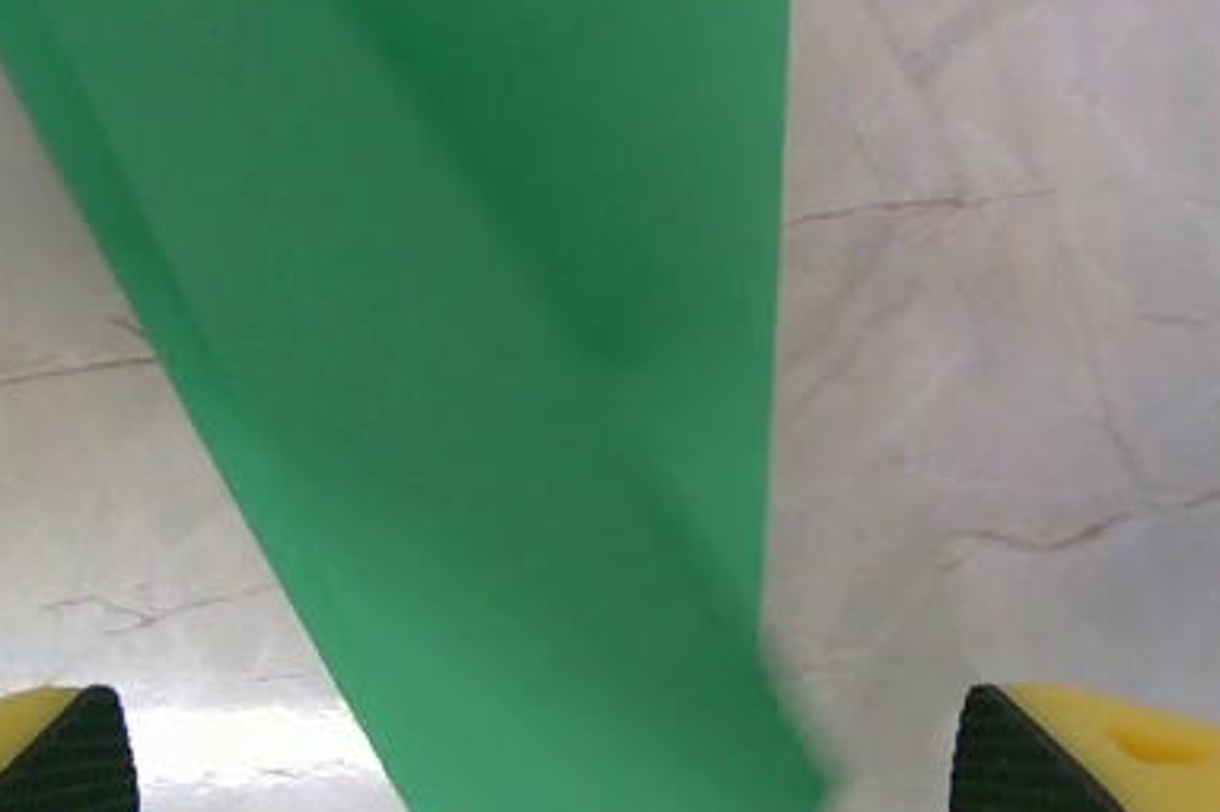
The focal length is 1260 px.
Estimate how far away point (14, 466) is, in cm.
12.7
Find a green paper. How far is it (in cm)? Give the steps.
Position in the image: (415, 144)
Edge pixels: (225, 468), (779, 175)
Size in pixels = √((779 − 225)² + (468 − 175)²) = 627 px
True size ≈ 7.1 cm
Distance from the camera = focal length × true size / size in pixels = 1260 × 7.1 / 627 = 14.3 cm
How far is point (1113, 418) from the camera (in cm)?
17.2
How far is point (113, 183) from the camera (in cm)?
12.6
